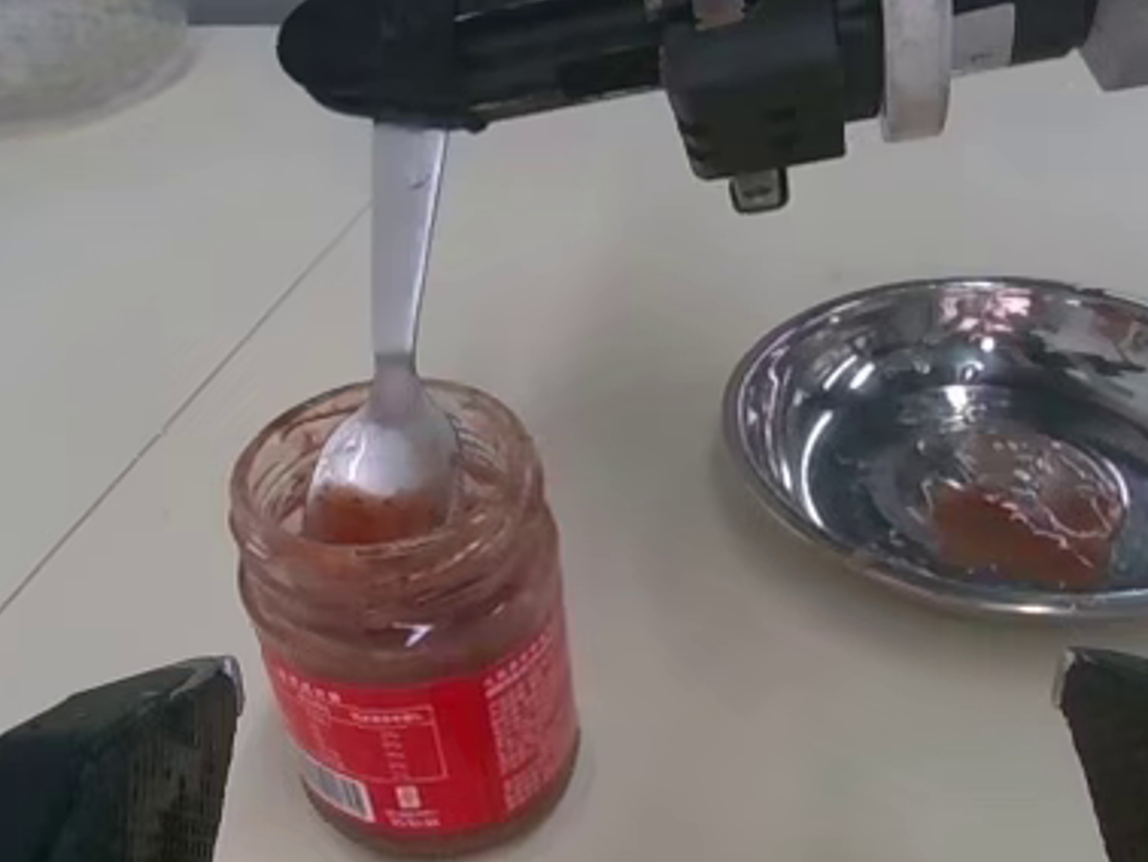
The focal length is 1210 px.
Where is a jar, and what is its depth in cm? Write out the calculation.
Pixel: (408, 626)
Endpoints: (260, 640), (560, 597)
Size in pixels = √((560 − 260)² + (640 − 597)²) = 303 px
True size ≈ 5.4 cm
Distance = focal length × true size / size in pixels = 1210 × 5.4 / 303 = 21.6 cm
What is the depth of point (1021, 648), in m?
0.268
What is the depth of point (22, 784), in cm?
7.1
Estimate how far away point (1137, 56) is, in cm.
18.9
